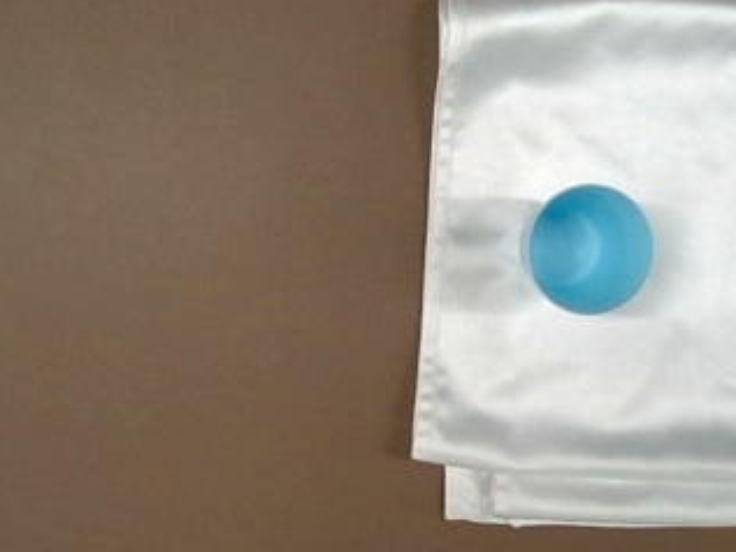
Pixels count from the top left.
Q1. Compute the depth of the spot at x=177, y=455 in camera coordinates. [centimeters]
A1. 61.4

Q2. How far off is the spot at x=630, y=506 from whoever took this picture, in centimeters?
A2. 59.9

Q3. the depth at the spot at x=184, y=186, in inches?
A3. 23.9

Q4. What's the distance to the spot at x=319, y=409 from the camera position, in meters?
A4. 0.610

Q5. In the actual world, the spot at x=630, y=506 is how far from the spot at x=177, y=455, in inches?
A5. 12.2

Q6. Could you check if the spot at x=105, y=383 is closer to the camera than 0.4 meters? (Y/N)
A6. N

